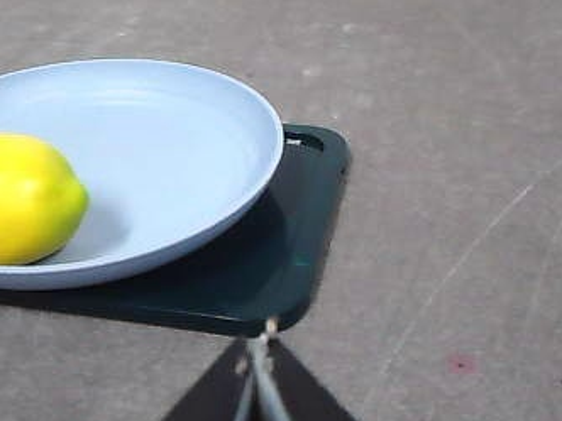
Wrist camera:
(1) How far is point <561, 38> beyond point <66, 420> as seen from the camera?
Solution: 28.0cm.
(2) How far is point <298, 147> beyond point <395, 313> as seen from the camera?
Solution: 10.4cm.
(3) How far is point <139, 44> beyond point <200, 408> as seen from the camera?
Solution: 45.1cm.
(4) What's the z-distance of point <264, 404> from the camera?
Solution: 10.9cm.
